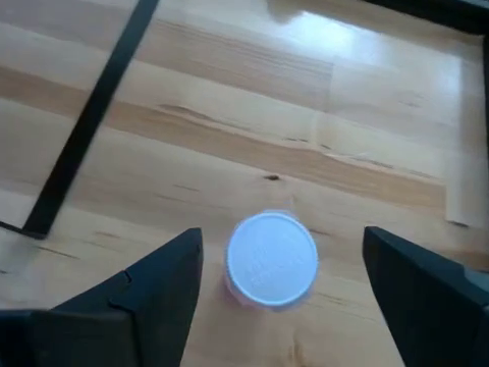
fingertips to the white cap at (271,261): 1.7 centimetres
